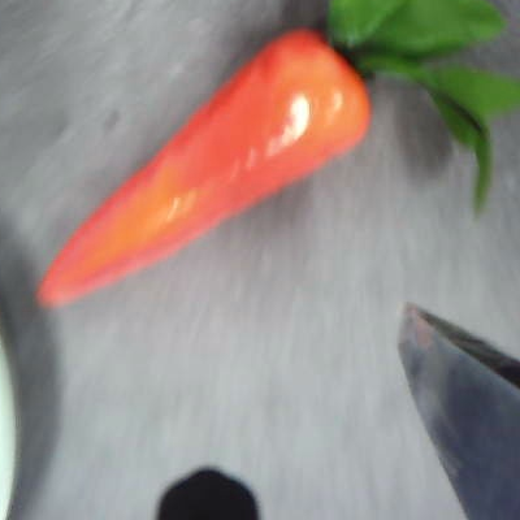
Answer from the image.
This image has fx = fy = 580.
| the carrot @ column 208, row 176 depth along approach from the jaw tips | 6.8 cm. |
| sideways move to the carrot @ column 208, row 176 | 0.4 cm right. |
